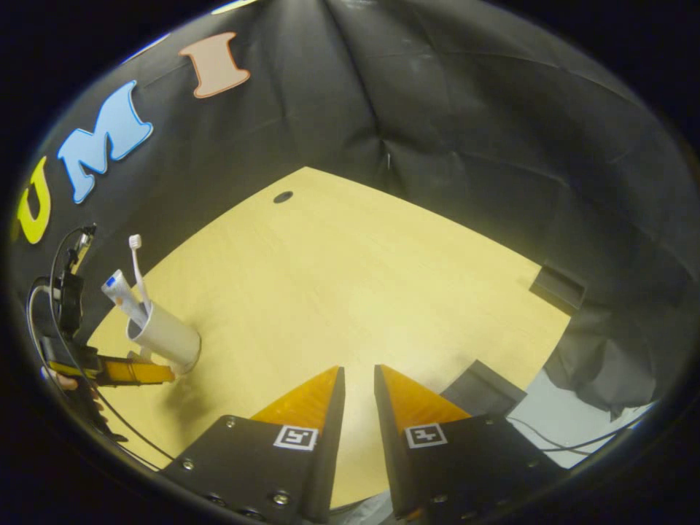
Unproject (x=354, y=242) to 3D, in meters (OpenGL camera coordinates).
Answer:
(0.007, 0.037, -0.386)

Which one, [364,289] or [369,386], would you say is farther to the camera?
[364,289]

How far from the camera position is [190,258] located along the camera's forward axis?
530mm

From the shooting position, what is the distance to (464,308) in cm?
25.1

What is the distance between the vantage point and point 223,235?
0.55m

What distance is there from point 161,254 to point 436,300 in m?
0.78

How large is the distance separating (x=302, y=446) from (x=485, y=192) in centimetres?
68.9

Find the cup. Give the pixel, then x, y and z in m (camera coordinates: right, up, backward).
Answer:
(163, 337), at (-0.260, -0.108, -0.241)

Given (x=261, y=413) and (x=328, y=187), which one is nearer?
(x=261, y=413)

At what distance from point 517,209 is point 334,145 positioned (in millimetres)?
588

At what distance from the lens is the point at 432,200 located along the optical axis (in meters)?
0.75

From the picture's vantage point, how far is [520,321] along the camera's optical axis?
0.21 m

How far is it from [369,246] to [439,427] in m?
0.32

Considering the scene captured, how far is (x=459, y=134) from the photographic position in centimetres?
48.1

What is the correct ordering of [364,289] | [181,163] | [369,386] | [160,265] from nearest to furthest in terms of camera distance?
[369,386] < [364,289] < [181,163] < [160,265]

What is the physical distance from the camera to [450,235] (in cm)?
33.9

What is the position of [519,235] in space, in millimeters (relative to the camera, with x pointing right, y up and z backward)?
(461, 96, -538)

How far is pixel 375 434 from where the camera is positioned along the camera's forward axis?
17.6 centimetres
